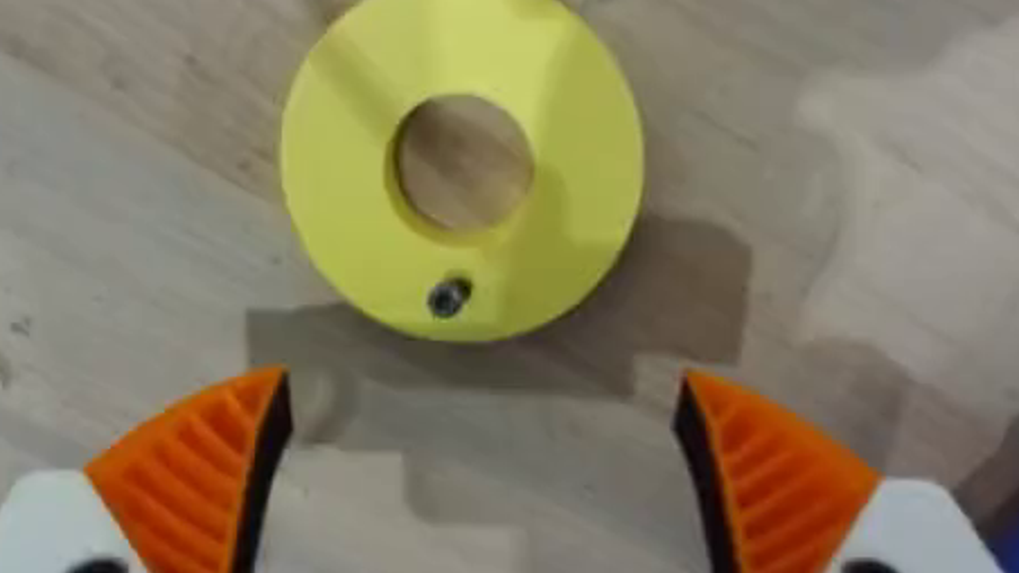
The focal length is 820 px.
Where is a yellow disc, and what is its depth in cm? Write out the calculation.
Position in the image: (461, 32)
Opposite edges: (282, 156), (641, 156)
Span in the image = 641 - 282 = 359 px
Physical span ≈ 8.8 cm
Distance = focal length * physical span / span in the image = 820 * 8.8 / 359 = 20.1 cm
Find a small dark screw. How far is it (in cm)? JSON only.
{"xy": [449, 296], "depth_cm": 21.2}
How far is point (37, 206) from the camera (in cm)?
23.2
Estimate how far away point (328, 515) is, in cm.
26.5
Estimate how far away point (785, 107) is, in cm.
20.6
